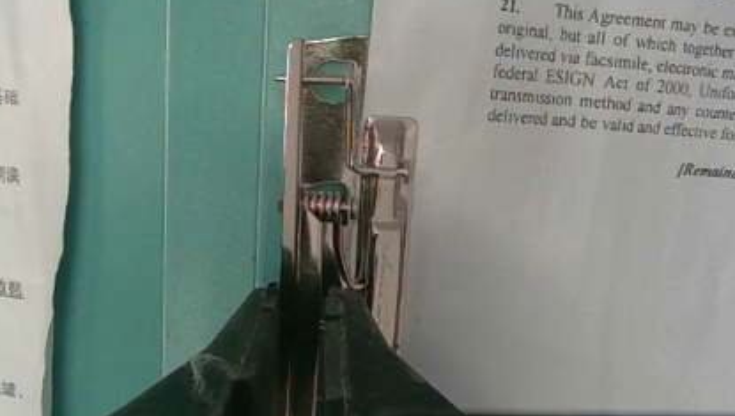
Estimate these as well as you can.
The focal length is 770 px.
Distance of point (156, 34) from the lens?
I'd estimate 17 centimeters.
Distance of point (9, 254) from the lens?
I'd estimate 19 centimeters.
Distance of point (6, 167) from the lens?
I'd estimate 19 centimeters.
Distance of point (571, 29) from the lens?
I'd estimate 17 centimeters.
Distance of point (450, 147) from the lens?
I'd estimate 17 centimeters.
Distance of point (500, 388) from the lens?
I'd estimate 18 centimeters.
